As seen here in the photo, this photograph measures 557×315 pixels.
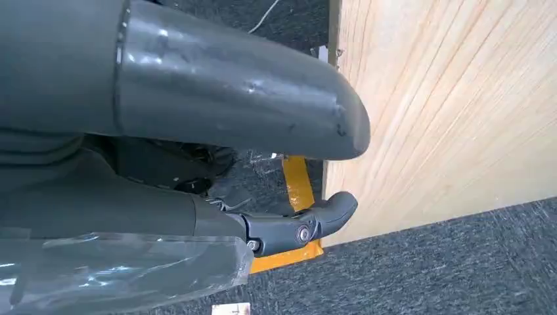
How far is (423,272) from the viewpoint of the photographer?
1.975 feet

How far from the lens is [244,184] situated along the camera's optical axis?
74.7cm

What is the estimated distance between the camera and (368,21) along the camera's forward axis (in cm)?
13.0

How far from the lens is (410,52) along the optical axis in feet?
0.498

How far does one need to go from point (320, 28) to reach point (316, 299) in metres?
0.845

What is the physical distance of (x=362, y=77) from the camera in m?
0.162

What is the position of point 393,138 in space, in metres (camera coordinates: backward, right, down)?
(-0.238, 0.096, -0.017)

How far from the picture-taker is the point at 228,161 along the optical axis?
2.508 ft

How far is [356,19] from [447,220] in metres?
0.651

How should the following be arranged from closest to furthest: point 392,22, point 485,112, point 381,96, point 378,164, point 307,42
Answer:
point 392,22, point 381,96, point 485,112, point 378,164, point 307,42

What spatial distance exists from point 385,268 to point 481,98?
0.504 m

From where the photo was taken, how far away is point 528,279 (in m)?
0.572

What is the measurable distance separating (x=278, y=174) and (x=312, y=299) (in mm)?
307

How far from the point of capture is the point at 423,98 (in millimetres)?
193

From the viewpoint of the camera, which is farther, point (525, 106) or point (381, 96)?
point (525, 106)

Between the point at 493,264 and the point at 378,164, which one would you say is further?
the point at 493,264

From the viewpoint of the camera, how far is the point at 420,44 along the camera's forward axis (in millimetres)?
148

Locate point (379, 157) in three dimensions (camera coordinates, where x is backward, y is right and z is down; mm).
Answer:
(-268, 95, -2)

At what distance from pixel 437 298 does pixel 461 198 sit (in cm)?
23.8

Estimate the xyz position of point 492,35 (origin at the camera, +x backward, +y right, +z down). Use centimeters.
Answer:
(-15.2, 11.6, -6.7)

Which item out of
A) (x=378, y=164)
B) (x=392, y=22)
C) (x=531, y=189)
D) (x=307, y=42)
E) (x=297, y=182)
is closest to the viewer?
(x=392, y=22)

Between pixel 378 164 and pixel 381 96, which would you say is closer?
pixel 381 96

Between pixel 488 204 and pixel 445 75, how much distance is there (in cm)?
53.3
